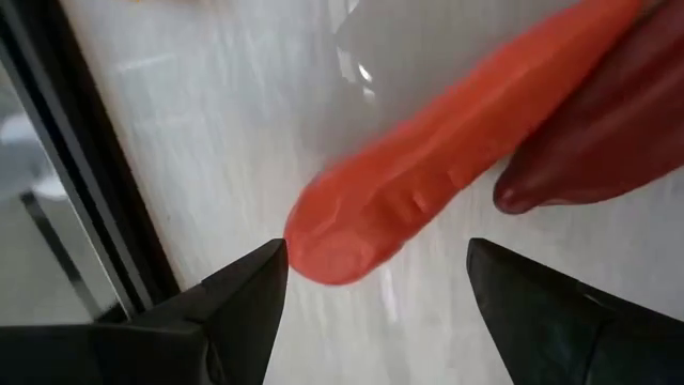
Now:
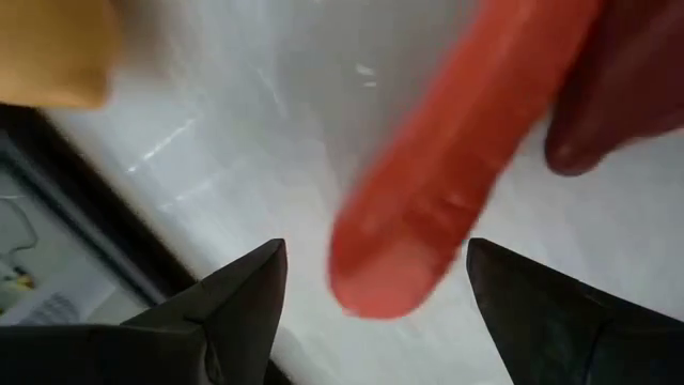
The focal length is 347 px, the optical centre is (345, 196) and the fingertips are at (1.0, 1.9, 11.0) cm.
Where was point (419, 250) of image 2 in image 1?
[375, 233]
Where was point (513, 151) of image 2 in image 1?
[475, 177]
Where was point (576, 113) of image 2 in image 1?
[526, 168]
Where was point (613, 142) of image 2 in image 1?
[545, 198]
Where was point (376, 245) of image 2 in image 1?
[341, 219]
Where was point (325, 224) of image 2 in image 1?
[296, 192]
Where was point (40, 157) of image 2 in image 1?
[39, 37]
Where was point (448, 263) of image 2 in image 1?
[392, 251]
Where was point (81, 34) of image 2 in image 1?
out of view
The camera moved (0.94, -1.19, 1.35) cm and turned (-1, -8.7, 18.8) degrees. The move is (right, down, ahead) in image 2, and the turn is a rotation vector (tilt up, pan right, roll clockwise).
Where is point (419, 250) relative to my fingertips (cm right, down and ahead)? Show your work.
Match in image 1: (375, 233)
Lens distortion: small
With the camera's turn undone = (375, 233) rotated by (1, 8.7, -18.8) degrees = (438, 207)
Parallax in y = 207 - 250 = -43 px
Pixels from centre = 207 - 196 = 11 px
Depth = (focal length · move down - pixels from centre · move ahead) / parallax = (347 · (-1.19) - 11 · 1.35) / (-43) = (-412.93 - 14.85) / (-43) = -427.78 / (-43) = 9.9 cm
Right of the camera = (x - centre x) · depth / focal length = (419 - 345) · 9.9 / 347 = 2.1 cm
Down from the camera = (y - centre y) · depth / focal length = (250 - 196) · 9.9 / 347 = 1.5 cm
Offset = (right, down, depth) - fingertips = (2.1, 1.5, 9.9) - (1.0, 1.9, 11.0) = (1.1, -0.4, -1.1) cm
Between the fingers? yes
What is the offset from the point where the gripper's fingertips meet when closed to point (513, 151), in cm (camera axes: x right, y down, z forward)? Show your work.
Match in image 1: (475, 177)
Lens distortion: small
With the camera's turn undone = (475, 177) rotated by (1, 8.7, -18.8) degrees = (523, 117)
Parallax in y = 117 - 151 = -34 px
Pixels from centre = 117 - 196 = -79 px
Depth = (focal length · move down - pixels from centre · move ahead) / parallax = (347 · (-1.19) - (-79) · 1.35) / (-34) = (-412.93 - (-106.65)) / (-34) = -306.28 / (-34) = 9.0 cm
Right of the camera = (x - centre x) · depth / focal length = (513 - 345) · 9.0 / 347 = 4.4 cm
Down from the camera = (y - centre y) · depth / focal length = (151 - 196) · 9.0 / 347 = -1.2 cm
Offset = (right, down, depth) - fingertips = (4.4, -1.2, 9.0) - (1.0, 1.9, 11.0) = (3.4, -3.1, -2.0) cm
Between the fingers? no
